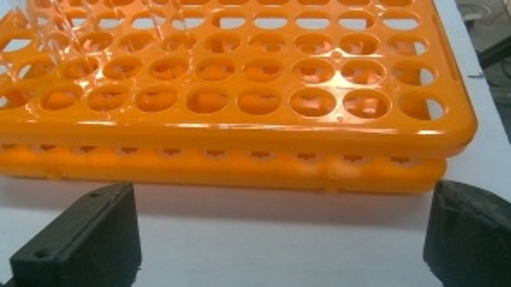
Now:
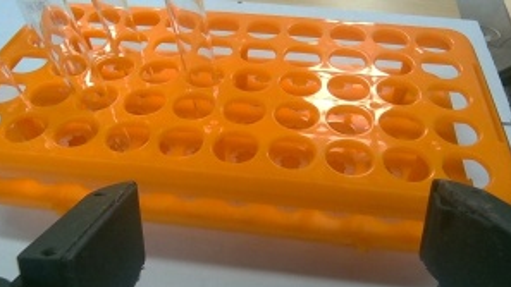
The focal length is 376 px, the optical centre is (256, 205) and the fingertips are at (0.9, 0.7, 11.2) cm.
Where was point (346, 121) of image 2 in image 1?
[312, 72]
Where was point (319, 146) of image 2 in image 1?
[284, 94]
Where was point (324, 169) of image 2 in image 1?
[290, 113]
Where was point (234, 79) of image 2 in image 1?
[206, 43]
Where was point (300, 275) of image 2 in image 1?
[278, 220]
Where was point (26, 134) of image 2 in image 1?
[15, 103]
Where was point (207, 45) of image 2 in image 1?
[179, 17]
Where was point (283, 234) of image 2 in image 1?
[259, 182]
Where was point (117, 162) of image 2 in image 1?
[99, 121]
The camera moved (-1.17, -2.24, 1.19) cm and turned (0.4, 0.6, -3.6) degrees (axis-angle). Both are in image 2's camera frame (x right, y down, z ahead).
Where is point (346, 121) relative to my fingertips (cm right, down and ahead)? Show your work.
Match in image 1: (312, 72)
Lens distortion: small
With the camera's turn undone = (312, 72) rotated by (-0.4, -0.6, 3.6) degrees = (316, 79)
Shift in y = 79 - 121 = -42 px
Pixels from centre = 79 - 205 = -126 px
Depth = (focal length × move down - pixels from centre × move ahead) / shift = (376 × (-2.24) - (-126) × 1.19) / (-42) = (-842.24 - (-149.94)) / (-42) = -692.3 / (-42) = 16.5 cm
Right of the camera = (x - centre x) × depth / focal length = (346 - 256) × 16.5 / 376 = 3.9 cm
Down from the camera = (y - centre y) × depth / focal length = (121 - 205) × 16.5 / 376 = -3.7 cm
Offset = (right, down, depth) - fingertips = (3.9, -3.7, 16.5) - (0.9, 0.7, 11.2) = (3.0, -4.4, 5.3) cm
Between the fingers? no
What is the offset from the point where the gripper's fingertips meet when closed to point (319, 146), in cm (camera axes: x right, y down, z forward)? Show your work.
Match in image 1: (284, 94)
Lens distortion: small
With the camera's turn undone = (284, 94) rotated by (-0.4, -0.6, 3.6) degrees = (287, 99)
Shift in y = 99 - 146 = -47 px
Pixels from centre = 99 - 205 = -106 px
Depth = (focal length × move down - pixels from centre × move ahead) / shift = (376 × (-2.24) - (-106) × 1.19) / (-47) = (-842.24 - (-126.14)) / (-47) = -716.1 / (-47) = 15.2 cm
Right of the camera = (x - centre x) × depth / focal length = (319 - 256) × 15.2 / 376 = 2.5 cm
Down from the camera = (y - centre y) × depth / focal length = (146 - 205) × 15.2 / 376 = -2.4 cm
Offset = (right, down, depth) - fingertips = (2.5, -2.4, 15.2) - (0.9, 0.7, 11.2) = (1.6, -3.1, 4.0) cm
Between the fingers? no
